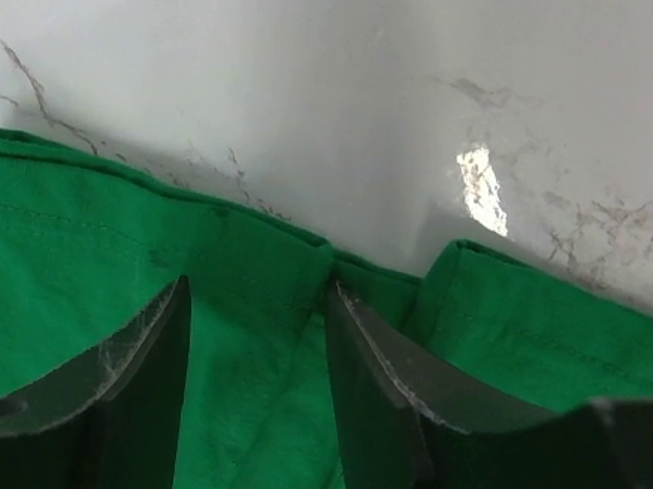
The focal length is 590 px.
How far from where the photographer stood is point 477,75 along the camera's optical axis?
0.136 m

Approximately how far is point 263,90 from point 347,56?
2.2 centimetres

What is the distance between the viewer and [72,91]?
14.4cm

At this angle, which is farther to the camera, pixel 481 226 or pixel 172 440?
pixel 481 226

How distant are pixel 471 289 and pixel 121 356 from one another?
87mm

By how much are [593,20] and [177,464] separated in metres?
0.161

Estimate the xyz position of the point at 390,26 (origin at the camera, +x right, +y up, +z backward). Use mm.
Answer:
(15, 50, -134)

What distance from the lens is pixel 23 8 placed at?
13.8cm

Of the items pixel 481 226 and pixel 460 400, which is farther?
pixel 481 226

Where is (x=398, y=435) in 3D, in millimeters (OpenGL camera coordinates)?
(8, -22, -69)

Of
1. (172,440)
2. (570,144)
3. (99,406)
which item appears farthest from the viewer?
(570,144)

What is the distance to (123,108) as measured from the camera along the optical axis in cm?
14.4

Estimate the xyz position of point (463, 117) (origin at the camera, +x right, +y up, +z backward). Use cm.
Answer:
(3.2, 3.0, -13.9)

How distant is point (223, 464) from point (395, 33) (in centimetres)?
12.9

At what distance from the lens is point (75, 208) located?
0.148m

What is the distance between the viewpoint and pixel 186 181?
0.490 feet

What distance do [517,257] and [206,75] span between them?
0.089m

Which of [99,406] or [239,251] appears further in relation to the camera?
[239,251]

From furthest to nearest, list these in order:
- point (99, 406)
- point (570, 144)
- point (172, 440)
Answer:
1. point (570, 144)
2. point (172, 440)
3. point (99, 406)

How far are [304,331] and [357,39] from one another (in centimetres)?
7.5

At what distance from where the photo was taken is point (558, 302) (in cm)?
14.7

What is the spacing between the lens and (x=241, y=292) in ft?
0.505

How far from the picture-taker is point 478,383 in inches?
3.45
